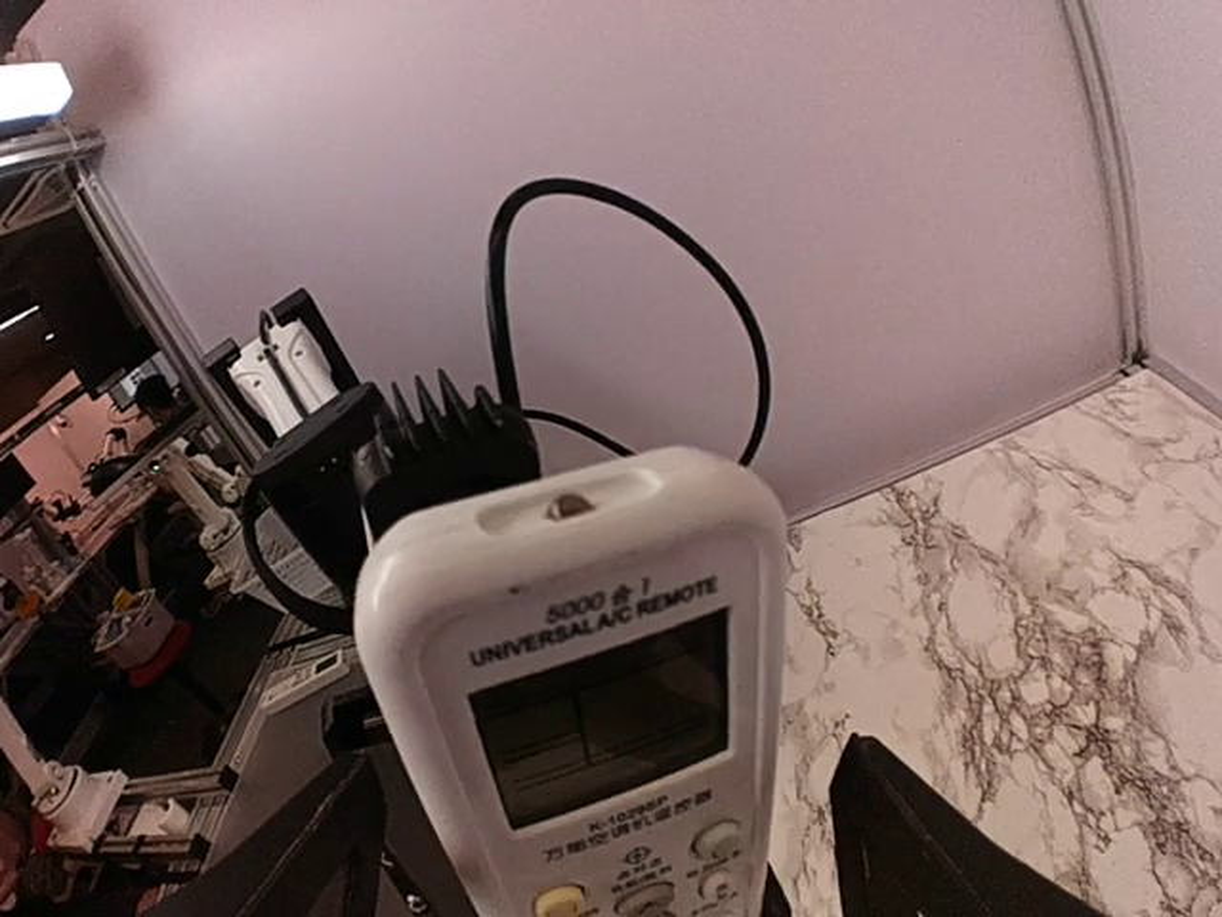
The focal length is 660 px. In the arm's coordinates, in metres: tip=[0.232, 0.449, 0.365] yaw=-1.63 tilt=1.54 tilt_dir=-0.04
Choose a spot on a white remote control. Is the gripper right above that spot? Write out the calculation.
White remote control: at (569, 635)
Spot straight below the gripper: (610, 783)
Gap right in the image ≈ 0.011 m (measured parallel to the ground, though from here the point appears left of the landing spot)
Gap up in the image ≈ -0.005 m (measured parallel to the ground, though from here the point appears above the landing spot)
Image right, in the arm's axes = (cos(yaw), sin(yaw)) = (cos(-1.63), sin(-1.63)) = (-0.059, -0.998)
Image up, in the arm's axes = (-sin(yaw), cos(yaw)) = (0.998, -0.059)
Move = gap right × image right + gap up × image up = 0.011 × (-0.059, -0.998) + (-0.005) × (0.998, -0.059) = (-0.006, -0.011) m
New position = tip + move = (0.232, 0.449) + (-0.006, -0.011) = (0.226, 0.438) m
Length of the move = √((-0.006)² + (-0.011)²) = 0.013 m
Lined up (within 0.02 m)? 0.013 < 0.02, so yes
